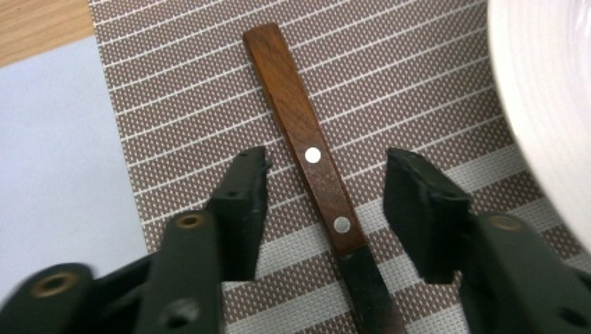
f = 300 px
point [548, 181] or point [462, 16] in front: point [548, 181]
point [99, 91] vs point [389, 174] farther: point [99, 91]
point [268, 49] range from camera (m): 0.12
range to point [271, 46] (m): 0.13
depth reading for point [22, 234] (m): 0.13
point-to-point distance point [99, 91]–point [22, 234] (m): 0.07
